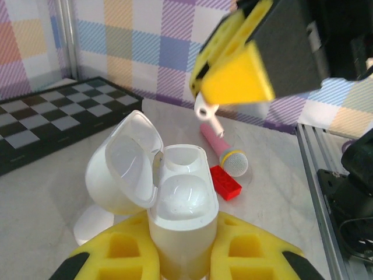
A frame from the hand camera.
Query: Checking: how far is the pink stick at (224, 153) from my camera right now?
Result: Approximately 43.6 cm
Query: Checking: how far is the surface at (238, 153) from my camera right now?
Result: Approximately 42.6 cm
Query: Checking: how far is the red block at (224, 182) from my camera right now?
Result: Approximately 39.7 cm
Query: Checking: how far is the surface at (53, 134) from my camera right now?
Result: Approximately 41.3 cm
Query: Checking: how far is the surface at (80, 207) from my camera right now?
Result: Approximately 34.4 cm
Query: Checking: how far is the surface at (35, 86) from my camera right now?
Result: Approximately 65.1 cm
